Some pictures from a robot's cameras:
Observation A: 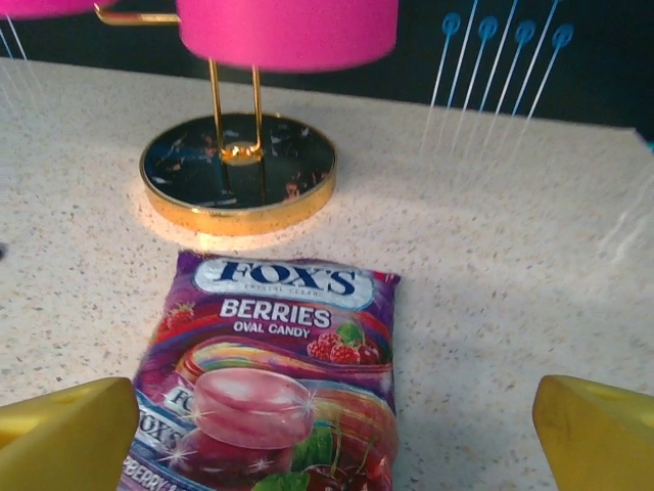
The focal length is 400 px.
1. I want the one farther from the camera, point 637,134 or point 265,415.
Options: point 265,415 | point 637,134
point 637,134
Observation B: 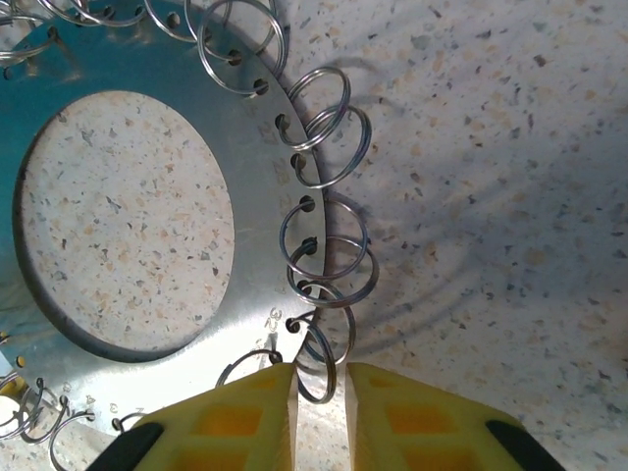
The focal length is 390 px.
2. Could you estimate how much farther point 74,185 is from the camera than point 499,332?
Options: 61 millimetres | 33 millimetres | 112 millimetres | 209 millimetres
33 millimetres
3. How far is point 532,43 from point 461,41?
15 millimetres
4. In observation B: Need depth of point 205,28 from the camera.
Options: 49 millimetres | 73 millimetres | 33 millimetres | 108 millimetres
108 millimetres
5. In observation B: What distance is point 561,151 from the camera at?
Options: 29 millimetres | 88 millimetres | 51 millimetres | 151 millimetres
88 millimetres
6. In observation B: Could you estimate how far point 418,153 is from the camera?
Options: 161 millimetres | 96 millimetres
96 millimetres
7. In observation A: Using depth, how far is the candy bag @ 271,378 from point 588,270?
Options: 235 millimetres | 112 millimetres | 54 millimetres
235 millimetres
